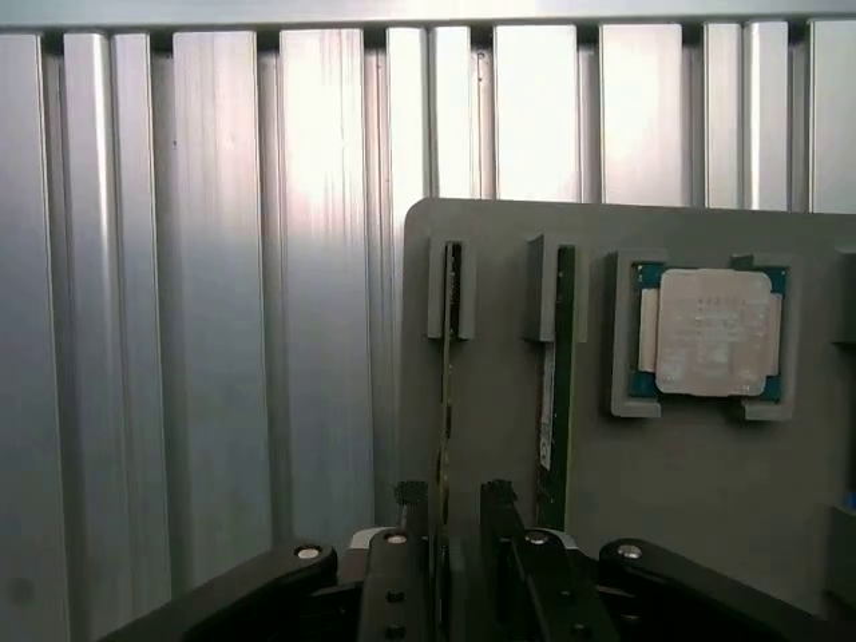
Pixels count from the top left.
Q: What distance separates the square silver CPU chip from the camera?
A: 178 mm
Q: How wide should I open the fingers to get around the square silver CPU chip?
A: 43 mm
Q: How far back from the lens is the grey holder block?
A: 193 mm
